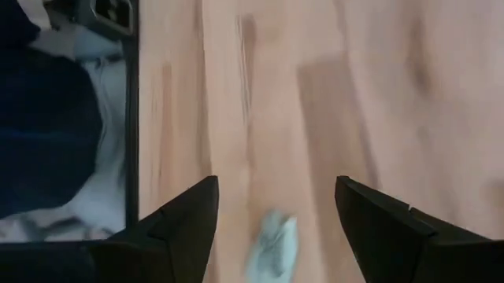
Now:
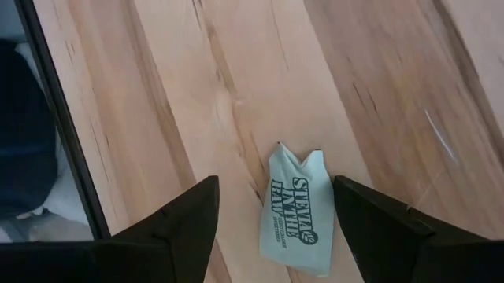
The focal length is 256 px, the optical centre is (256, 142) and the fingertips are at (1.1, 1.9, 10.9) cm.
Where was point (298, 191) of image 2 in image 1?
[276, 240]
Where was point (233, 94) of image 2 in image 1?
[253, 171]
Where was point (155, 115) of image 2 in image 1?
[200, 169]
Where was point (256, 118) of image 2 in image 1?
[263, 190]
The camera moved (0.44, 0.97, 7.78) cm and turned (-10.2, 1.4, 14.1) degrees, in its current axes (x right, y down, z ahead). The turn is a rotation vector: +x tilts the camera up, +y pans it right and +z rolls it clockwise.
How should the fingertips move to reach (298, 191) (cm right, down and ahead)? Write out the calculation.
In image 1: (276, 240)
Lens distortion: small
Corrected for the turn = (276, 240) rotated by (10.2, -1.4, -14.1) degrees = (286, 184)
Shift in x = 286 - 298 = -12 px
Pixels from centre = 286 - 256 = 30 px
Depth = (focal length * move right - pixels from centre * move ahead) / shift = (256 * 0.44 - 30 * 7.78) / (-12) = (112.64 - 233.4) / (-12) = -120.76 / (-12) = 10.1 cm
Right of the camera = (x - centre x) * depth / focal length = (298 - 256) * 10.1 / 256 = 1.7 cm
Down from the camera = (y - centre y) * depth / focal length = (191 - 142) * 10.1 / 256 = 1.9 cm
Offset = (right, down, depth) - fingertips = (1.7, 1.9, 10.1) - (1.1, 1.9, 10.9) = (0.6, 0.0, -0.8) cm
Between the fingers? yes
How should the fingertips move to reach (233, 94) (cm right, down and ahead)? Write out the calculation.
In image 1: (253, 171)
Lens distortion: small
Corrected for the turn = (253, 171) rotated by (10.2, -1.4, -14.1) degrees = (248, 126)
Shift in y = 126 - 94 = 32 px
Pixels from centre = 126 - 142 = -16 px
Depth = (focal length * move down - pixels from centre * move ahead) / shift = (256 * 0.97 - (-16) * 7.78) / 32 = (248.32 - (-124.48)) / 32 = 372.8 / 32 = 11.7 cm
Right of the camera = (x - centre x) * depth / focal length = (233 - 256) * 11.7 / 256 = -1.1 cm
Down from the camera = (y - centre y) * depth / focal length = (94 - 142) * 11.7 / 256 = -2.2 cm
Offset = (right, down, depth) - fingertips = (-1.1, -2.2, 11.7) - (1.1, 1.9, 10.9) = (-2.2, -4.1, 0.8) cm
Between the fingers? no
